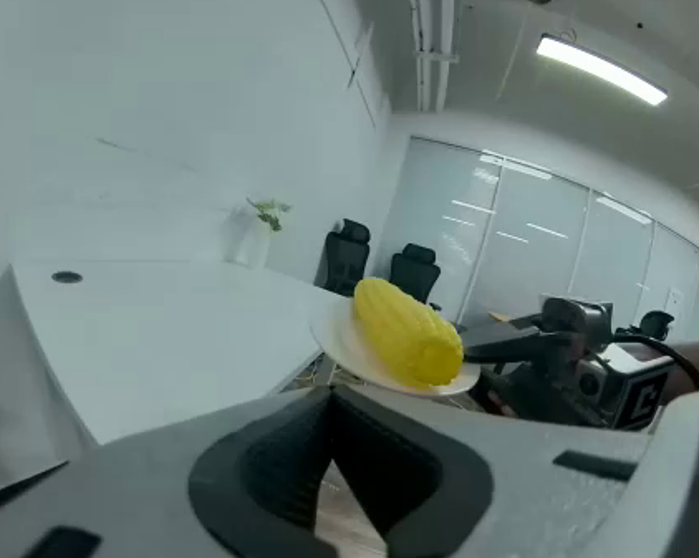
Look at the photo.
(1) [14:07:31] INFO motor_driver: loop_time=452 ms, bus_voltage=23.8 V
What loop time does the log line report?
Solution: 452 ms
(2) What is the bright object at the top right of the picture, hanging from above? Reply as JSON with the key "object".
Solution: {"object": "ceiling light"}
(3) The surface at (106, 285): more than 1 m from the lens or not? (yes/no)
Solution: No.
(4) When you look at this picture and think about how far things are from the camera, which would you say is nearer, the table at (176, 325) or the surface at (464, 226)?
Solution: The nearer to the camera, of the table at (176, 325) and the surface at (464, 226), is the table at (176, 325).
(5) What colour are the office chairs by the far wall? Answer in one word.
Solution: Black
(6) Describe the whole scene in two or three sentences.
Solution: This is an office-like room with white walls, a large white table and dark office chairs near a row of glass panels. A yellow object shaped like an ear of corn sits on a white plate in the middle, with a dark gripper in the foreground. A vase with a green plant stands on the table, and a bright light hangs from the ceiling.
